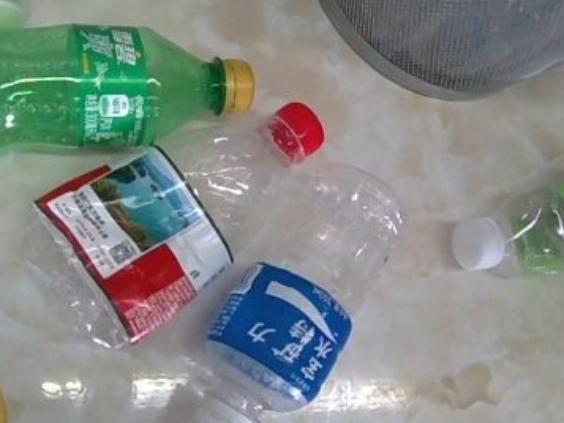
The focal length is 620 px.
Along the image's vertical axis, the green bottle located at (65, 89) is displaced from the red-label bottle located at (136, 239) in this direction: up.
To place the green bottle located at (65, 89) at the blue-label bottle located at (278, 333), the robot would have to move it horizontally to the right in the image.
To reach the blue-label bottle located at (278, 333), the red-label bottle located at (136, 239) would have to move horizontally in the image, toward the right.
In this shot, the vertical image direction of the blue-label bottle located at (278, 333) with respect to the red-label bottle located at (136, 239) is down.
